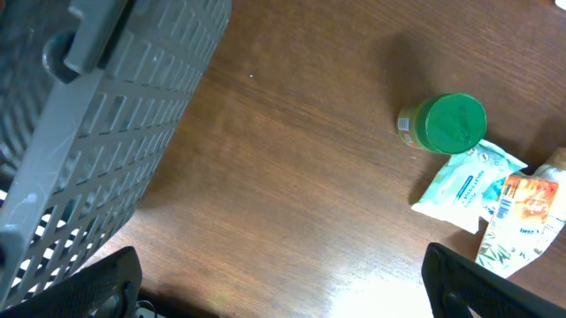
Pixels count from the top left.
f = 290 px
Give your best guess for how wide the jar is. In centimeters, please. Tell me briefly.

That'd be about 6.2 cm.

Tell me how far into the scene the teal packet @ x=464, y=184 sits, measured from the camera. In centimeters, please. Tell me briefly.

It's 35.7 cm away.

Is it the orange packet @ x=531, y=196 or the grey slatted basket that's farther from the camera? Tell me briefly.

The orange packet is the more distant one.

